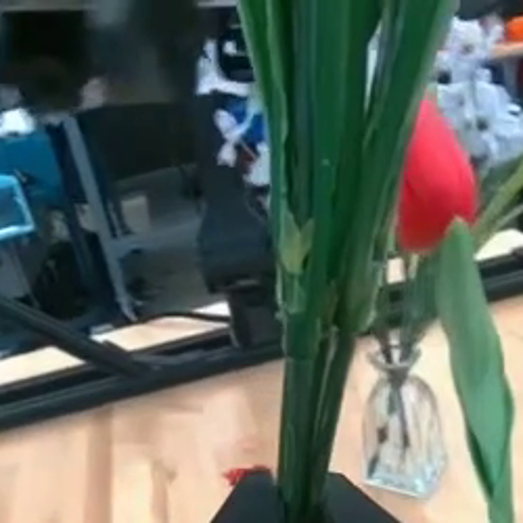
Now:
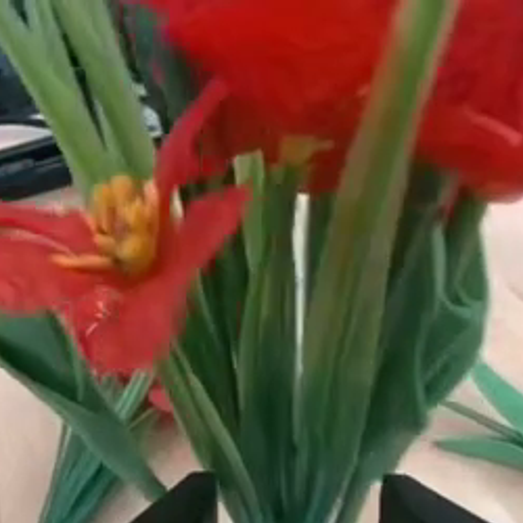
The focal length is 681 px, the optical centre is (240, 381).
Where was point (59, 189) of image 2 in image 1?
[224, 374]
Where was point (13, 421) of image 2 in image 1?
out of view
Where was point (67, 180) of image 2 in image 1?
[230, 367]
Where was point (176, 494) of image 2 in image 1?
on the gripper
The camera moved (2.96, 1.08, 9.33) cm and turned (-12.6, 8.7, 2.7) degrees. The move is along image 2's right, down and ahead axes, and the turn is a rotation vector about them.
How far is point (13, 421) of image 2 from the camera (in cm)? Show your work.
Same point in image 1: out of view, so can't triangulate
Estimated depth ≈ 40.7 cm
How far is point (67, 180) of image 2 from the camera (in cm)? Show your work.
Same point in image 1: (230, 367)
Lens distortion: small
Without the rotation = (230, 367) rotated by (12.6, -8.7, -2.7) degrees = (119, 215)
Parallax in x = 119 − 67 = 52 px
Pixels from centre = 119 − 240 = -121 px
Depth = (focal length × move right − pixels from centre × move ahead) / parallax = (681 × 2.96 − (-121) × 9.33) / 52 = (2015.76 − (-1128.93)) / 52 = 3144.69 / 52 = 60.5 cm
